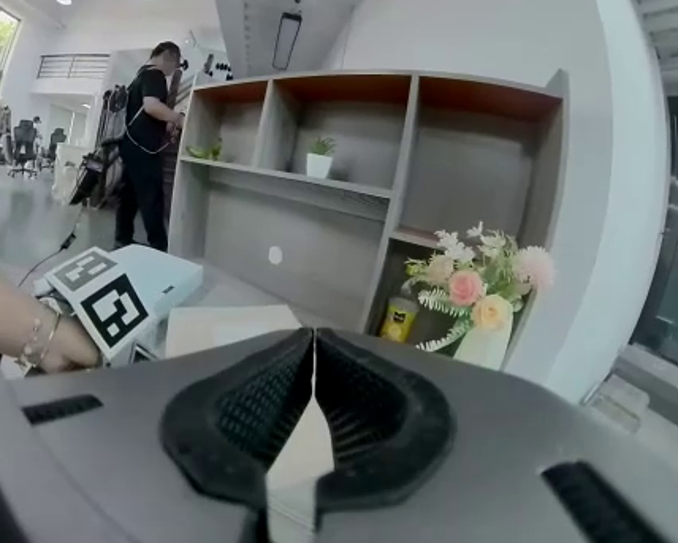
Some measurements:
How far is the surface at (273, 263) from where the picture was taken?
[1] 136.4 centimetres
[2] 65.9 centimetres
[2] 65.9 centimetres
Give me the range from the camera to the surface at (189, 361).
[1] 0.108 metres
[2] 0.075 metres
[2] 0.075 metres
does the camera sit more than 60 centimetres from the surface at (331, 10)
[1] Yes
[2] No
[1] Yes
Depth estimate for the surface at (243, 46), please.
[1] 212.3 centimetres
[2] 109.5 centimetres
[1] 212.3 centimetres
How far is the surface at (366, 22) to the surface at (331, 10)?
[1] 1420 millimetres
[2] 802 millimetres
[2] 802 millimetres
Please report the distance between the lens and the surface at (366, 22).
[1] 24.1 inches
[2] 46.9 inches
[2] 46.9 inches
